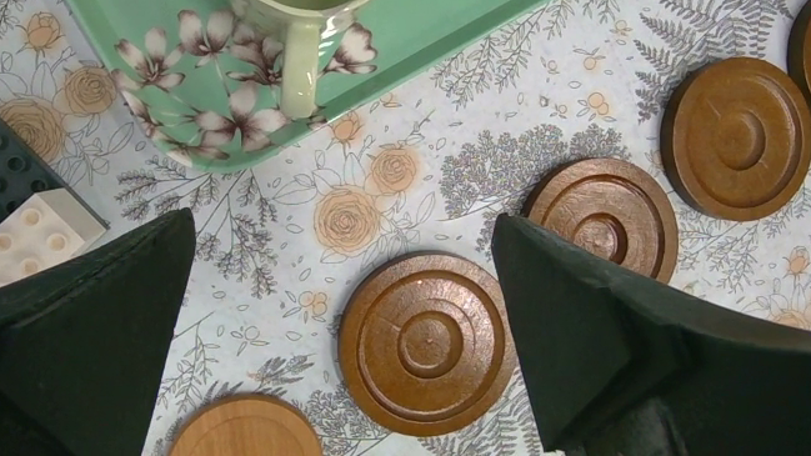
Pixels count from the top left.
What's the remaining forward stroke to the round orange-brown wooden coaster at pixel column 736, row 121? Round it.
17 centimetres

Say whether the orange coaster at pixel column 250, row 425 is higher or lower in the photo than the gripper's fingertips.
Lower

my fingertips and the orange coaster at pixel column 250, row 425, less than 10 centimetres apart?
Nope

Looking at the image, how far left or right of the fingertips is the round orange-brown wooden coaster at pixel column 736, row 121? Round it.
Right 26 centimetres

